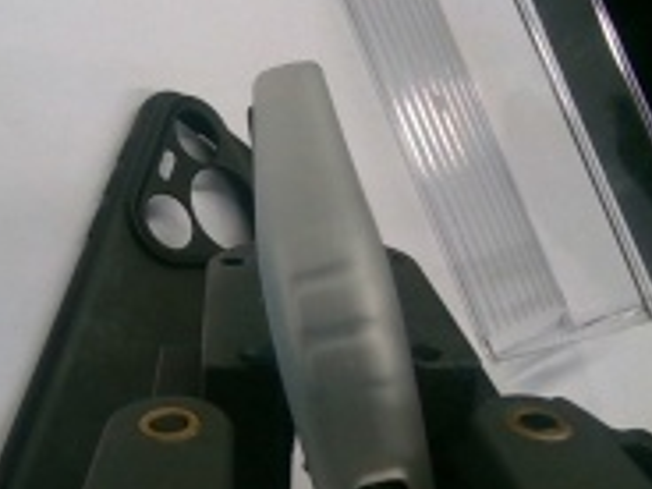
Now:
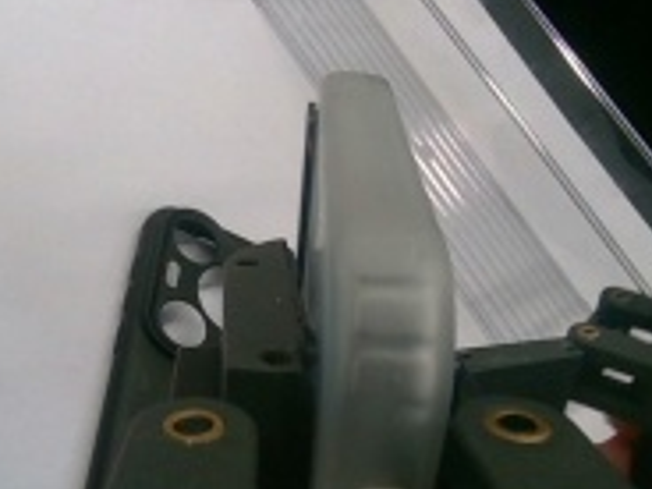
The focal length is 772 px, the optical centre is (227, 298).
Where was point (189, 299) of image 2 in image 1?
[180, 197]
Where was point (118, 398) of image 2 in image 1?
[85, 288]
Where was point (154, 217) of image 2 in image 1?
[154, 100]
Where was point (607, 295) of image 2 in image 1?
moved
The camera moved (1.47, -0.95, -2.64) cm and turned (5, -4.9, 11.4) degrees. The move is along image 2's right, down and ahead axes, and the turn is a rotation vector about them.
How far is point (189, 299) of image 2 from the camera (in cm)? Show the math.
Same point in image 1: (180, 197)
Lens distortion: small
Without the rotation = (180, 197) rotated by (-5, 4.9, -11.4) degrees = (234, 269)
Shift in x = 234 - 189 = 45 px
Pixels from centre = 234 - 227 = 7 px
Depth = (focal length × move right - pixels from centre × move ahead) / shift = (772 × 1.47 - 7 × (-2.64)) / 45 = (1134.84 - (-18.48)) / 45 = 1153.32 / 45 = 25.6 cm
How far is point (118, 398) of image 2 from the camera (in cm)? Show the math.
Same point in image 1: (85, 288)
Lens distortion: small
Without the rotation = (85, 288) rotated by (-5, 4.9, -11.4) degrees = (159, 376)
Shift in x = 159 - 118 = 41 px
Pixels from centre = 159 - 227 = -68 px
Depth = (focal length × move right - pixels from centre × move ahead) / shift = (772 × 1.47 - (-68) × (-2.64)) / 41 = (1134.84 - 179.52) / 41 = 955.32 / 41 = 23.3 cm
